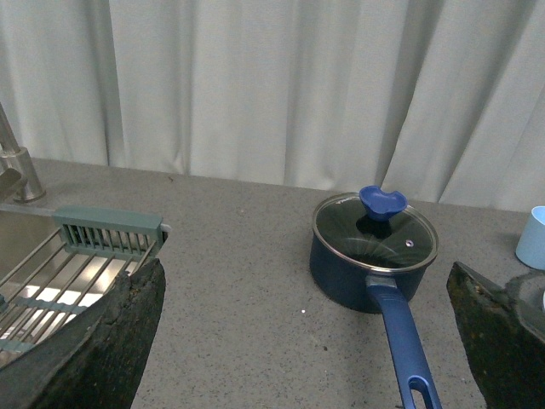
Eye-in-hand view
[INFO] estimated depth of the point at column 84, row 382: 6 cm.
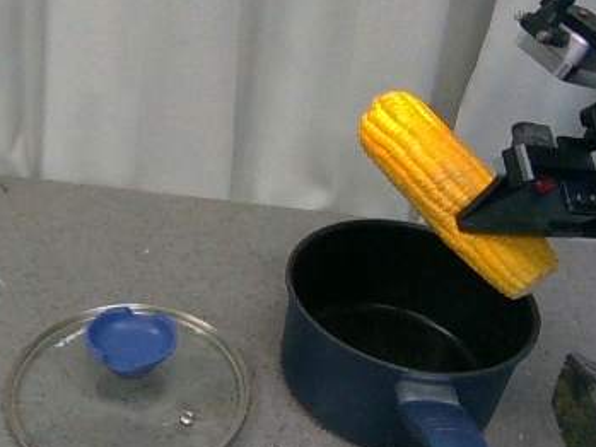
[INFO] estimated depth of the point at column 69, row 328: 50 cm.
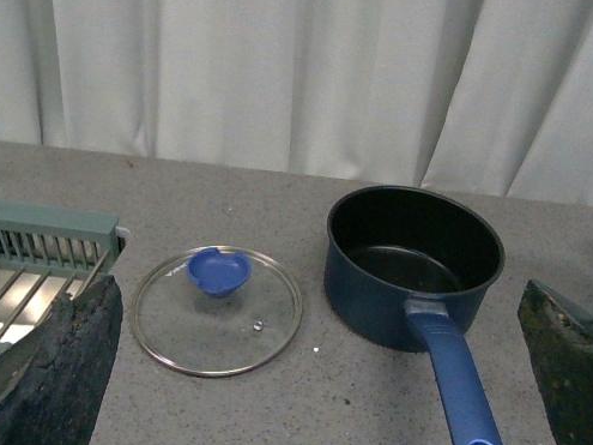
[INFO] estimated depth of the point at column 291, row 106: 66 cm.
